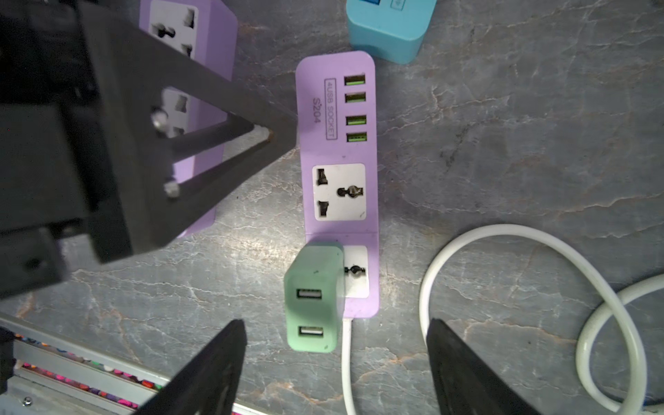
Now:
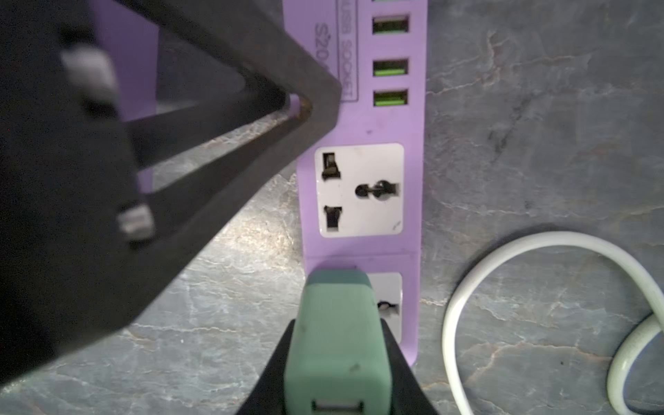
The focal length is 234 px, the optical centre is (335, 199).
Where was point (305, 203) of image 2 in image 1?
[306, 199]
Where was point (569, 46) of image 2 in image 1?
[491, 92]
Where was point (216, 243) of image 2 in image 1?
[255, 231]
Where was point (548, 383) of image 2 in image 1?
[520, 362]
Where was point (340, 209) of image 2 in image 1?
[327, 203]
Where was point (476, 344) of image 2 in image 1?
[449, 319]
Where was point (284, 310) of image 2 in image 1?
hidden
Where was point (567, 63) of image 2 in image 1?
[492, 103]
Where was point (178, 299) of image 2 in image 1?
[229, 271]
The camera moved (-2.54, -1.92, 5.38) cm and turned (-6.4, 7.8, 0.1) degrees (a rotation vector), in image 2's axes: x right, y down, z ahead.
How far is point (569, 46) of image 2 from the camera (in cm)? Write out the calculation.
Same point in image 1: (491, 92)
Lens distortion: small, but non-square pixels can throw off triangulation
Estimated depth ≈ 10.9 cm
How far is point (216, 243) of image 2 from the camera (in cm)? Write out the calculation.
Same point in image 1: (255, 231)
Lens distortion: small
Corrected for the turn = (255, 231) rotated by (6.4, -7.8, -0.1) degrees = (218, 206)
Shift in y = 206 − 243 = -37 px
Pixels from centre = 206 − 199 = 7 px
Depth = (focal length × move down − pixels from centre × move ahead) / shift = (234 × (-1.92) − 7 × 5.38) / (-37) = (-449.28 − 37.66) / (-37) = -486.94 / (-37) = 13.2 cm
